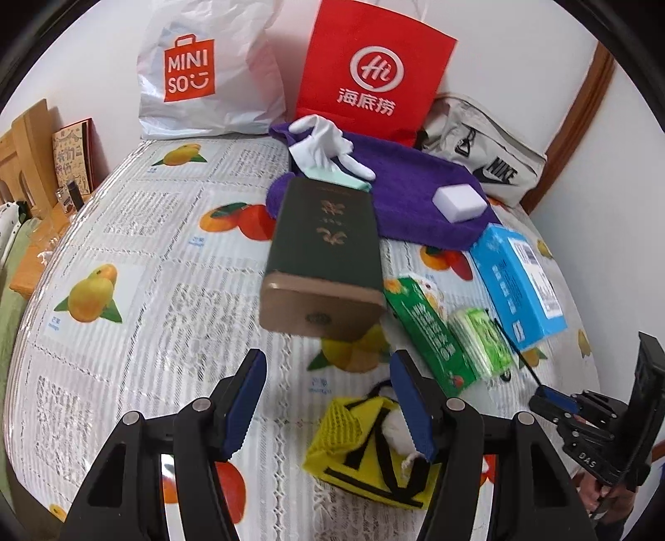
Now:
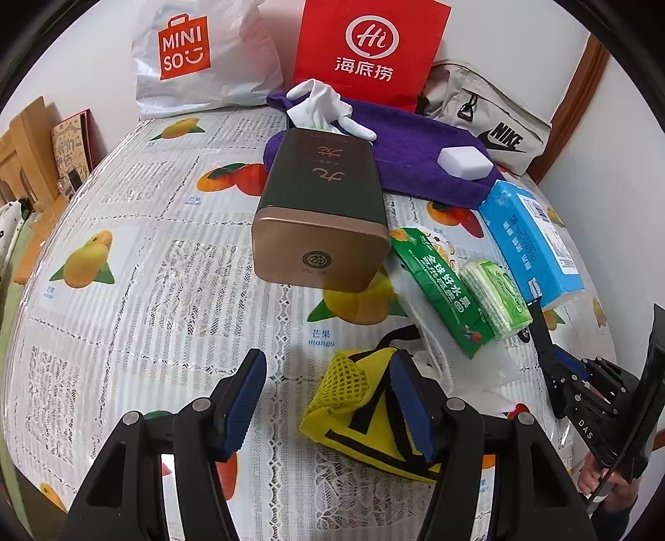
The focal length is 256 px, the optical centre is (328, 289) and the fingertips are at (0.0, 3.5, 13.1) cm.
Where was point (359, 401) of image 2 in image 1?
[353, 445]
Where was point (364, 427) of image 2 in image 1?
[356, 463]
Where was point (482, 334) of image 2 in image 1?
[465, 379]
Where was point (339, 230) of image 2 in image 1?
[340, 298]
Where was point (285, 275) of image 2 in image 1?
[287, 327]
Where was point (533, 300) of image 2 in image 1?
[516, 342]
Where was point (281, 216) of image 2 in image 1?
[288, 283]
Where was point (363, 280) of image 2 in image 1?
[358, 333]
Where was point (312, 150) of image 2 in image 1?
[316, 205]
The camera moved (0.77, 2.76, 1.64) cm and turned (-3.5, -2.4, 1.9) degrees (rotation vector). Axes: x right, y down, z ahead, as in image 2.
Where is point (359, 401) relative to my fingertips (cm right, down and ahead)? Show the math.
Match in image 1: (353, 445)
Lens distortion: too large to triangulate
Depth: about 12.2 cm
Right of the camera: about 1.6 cm
Down from the camera: about 5.8 cm
Offset = (right, down, depth) - fingertips = (1.6, 5.8, 12.2) - (0.0, 3.5, 13.1) = (1.6, 2.3, -0.9) cm
Would closing now pinch that exact spot? no
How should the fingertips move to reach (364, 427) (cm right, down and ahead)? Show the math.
Match in image 1: (356, 463)
Lens distortion: too large to triangulate
Depth: about 12.2 cm
Right of the camera: about 2.0 cm
Down from the camera: about 7.4 cm
Offset = (right, down, depth) - fingertips = (2.0, 7.4, 12.2) - (0.0, 3.5, 13.1) = (2.0, 3.9, -0.9) cm
Would closing now pinch that exact spot? no
